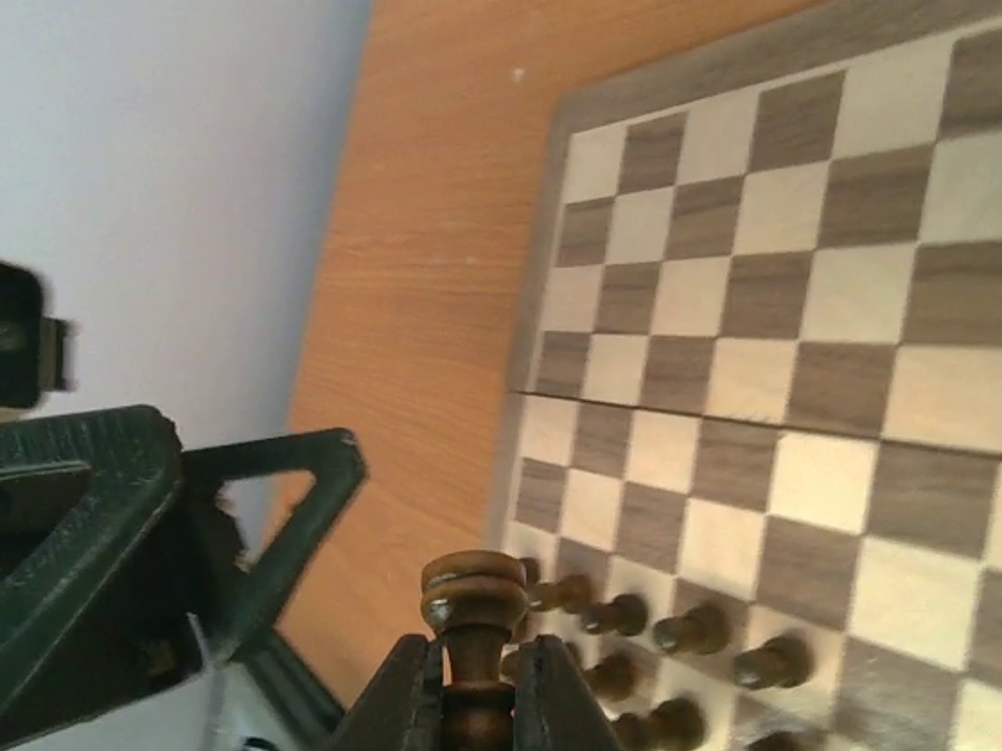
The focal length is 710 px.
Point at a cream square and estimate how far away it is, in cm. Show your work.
Position in the image: (952, 396)
Endpoints: (946, 444), (959, 349)
Span in pixels = sqrt((959 - 946)**2 + (444 - 349)**2) = 96 px
Real span ~ 2.6 cm
Depth = focal length * real span / span in pixels = 710 * 2.6 / 96 = 19.2 cm
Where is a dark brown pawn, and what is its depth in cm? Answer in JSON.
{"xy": [782, 662], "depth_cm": 20.7}
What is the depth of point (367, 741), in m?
0.062
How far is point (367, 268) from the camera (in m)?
0.521
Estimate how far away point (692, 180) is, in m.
0.267
